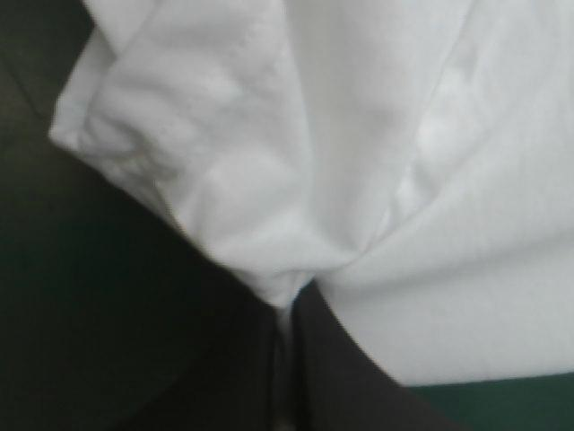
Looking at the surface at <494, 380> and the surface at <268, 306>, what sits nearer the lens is the surface at <268, 306>.
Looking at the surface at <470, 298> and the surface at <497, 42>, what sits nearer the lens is the surface at <497, 42>.
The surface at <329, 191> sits ten centimetres from the camera.
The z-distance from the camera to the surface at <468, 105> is eleven centimetres.
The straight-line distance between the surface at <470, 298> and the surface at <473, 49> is seven centimetres.
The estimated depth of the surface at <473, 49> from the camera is ten centimetres.
